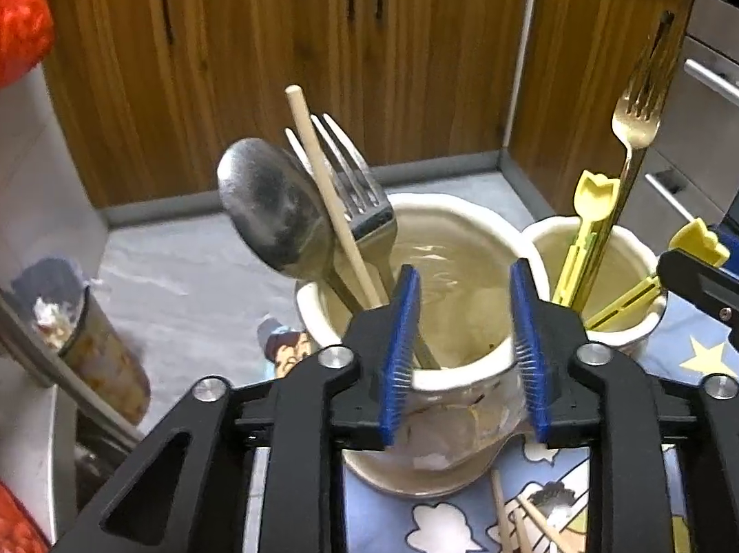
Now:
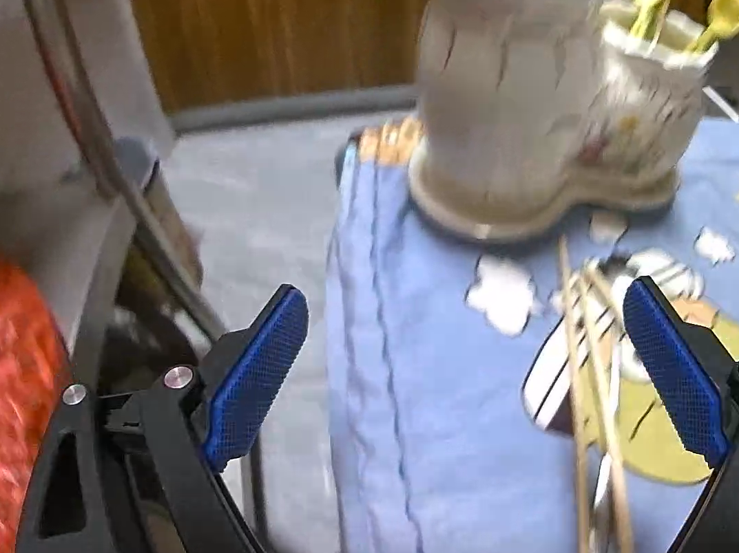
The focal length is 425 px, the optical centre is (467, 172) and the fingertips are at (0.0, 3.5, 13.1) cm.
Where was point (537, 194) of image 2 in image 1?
[465, 458]
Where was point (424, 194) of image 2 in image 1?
[357, 467]
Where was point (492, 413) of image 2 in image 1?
out of view
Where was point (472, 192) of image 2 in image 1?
[397, 466]
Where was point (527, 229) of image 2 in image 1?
[459, 484]
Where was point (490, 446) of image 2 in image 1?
out of view
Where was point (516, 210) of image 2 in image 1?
[445, 470]
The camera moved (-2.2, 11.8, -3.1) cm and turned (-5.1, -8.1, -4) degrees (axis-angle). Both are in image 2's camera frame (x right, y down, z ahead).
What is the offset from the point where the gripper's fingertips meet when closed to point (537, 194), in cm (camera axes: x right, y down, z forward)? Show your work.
In image 1: (465, 458)
Lens distortion: too large to triangulate
Estimated depth ≈ 21.9 cm
Right of the camera = (x − centre x) × depth ÷ focal length = (537 − 467) × 21.9 ÷ 425 = 3.6 cm
Down from the camera = (y − centre y) × depth ÷ focal length = (194 − 172) × 21.9 ÷ 425 = 1.1 cm
Offset = (right, down, depth) − fingertips = (3.6, 1.1, 21.9) − (0.0, 3.5, 13.1) = (3.6, -2.4, 8.8) cm
Between the fingers? no
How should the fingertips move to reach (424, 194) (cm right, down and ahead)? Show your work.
In image 1: (357, 467)
Lens distortion: too large to triangulate
Estimated depth ≈ 23.7 cm
Right of the camera = (x − centre x) × depth ÷ focal length = (424 − 467) × 23.7 ÷ 425 = -2.4 cm
Down from the camera = (y − centre y) × depth ÷ focal length = (194 − 172) × 23.7 ÷ 425 = 1.2 cm
Offset = (right, down, depth) − fingertips = (-2.4, 1.2, 23.7) − (0.0, 3.5, 13.1) = (-2.4, -2.3, 10.6) cm
Between the fingers? no
